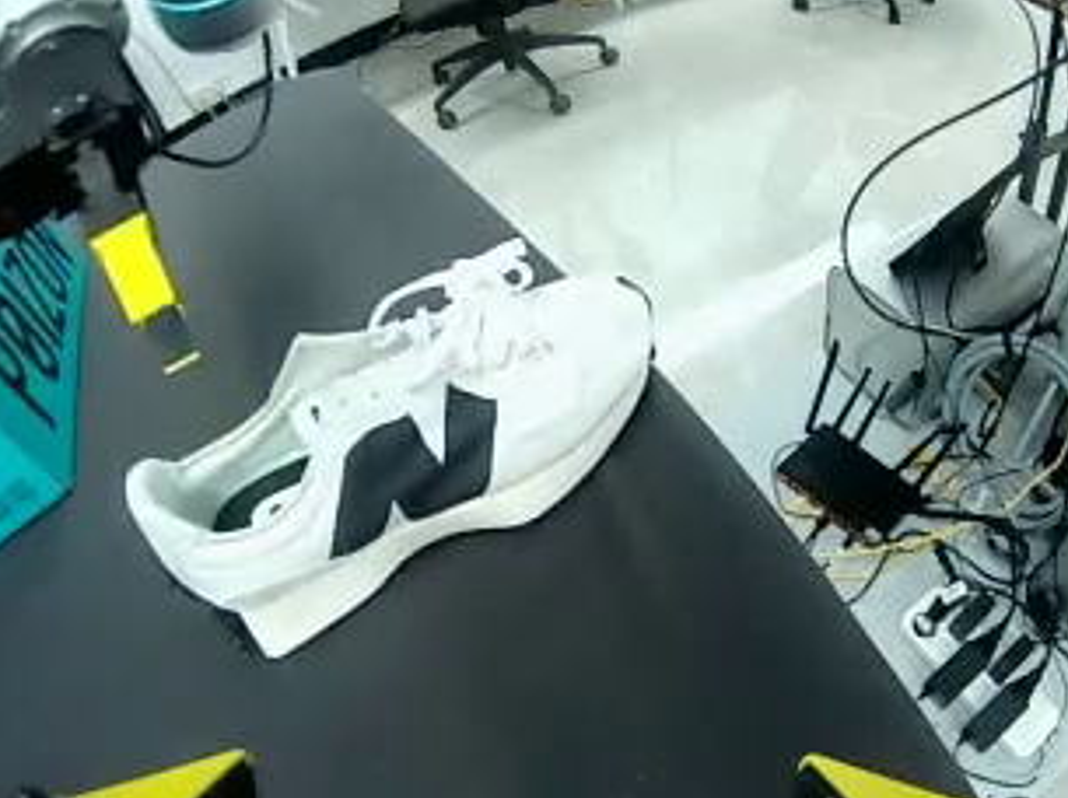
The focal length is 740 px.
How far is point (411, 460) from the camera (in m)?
0.351
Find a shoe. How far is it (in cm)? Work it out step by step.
Pixel: (432, 425)
Opposite edges: (349, 334), (458, 534)
Apparent span = sqrt((458 - 349)^2 + (534 - 334)^2) = 228 px
True span: about 11.6 cm
Distance = focal length * true span / apparent span = 740 * 11.6 / 228 = 37.6 cm
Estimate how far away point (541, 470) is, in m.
0.378
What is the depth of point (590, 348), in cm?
37.4
